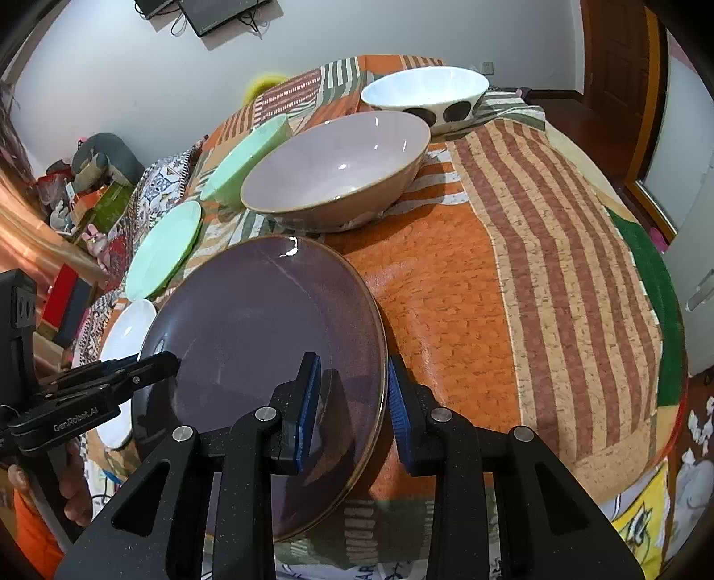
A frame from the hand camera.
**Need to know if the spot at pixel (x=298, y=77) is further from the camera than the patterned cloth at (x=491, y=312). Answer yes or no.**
Yes.

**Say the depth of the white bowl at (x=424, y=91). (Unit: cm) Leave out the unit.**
26.8

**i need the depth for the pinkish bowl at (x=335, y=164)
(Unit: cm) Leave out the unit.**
23.9

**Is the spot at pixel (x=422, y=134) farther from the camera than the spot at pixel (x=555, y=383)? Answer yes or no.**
Yes.

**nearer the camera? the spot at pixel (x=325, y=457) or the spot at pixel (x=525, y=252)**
spot at pixel (x=325, y=457)

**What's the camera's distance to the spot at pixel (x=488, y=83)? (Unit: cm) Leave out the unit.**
19.6

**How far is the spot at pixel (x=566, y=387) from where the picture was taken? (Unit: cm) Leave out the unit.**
10.6

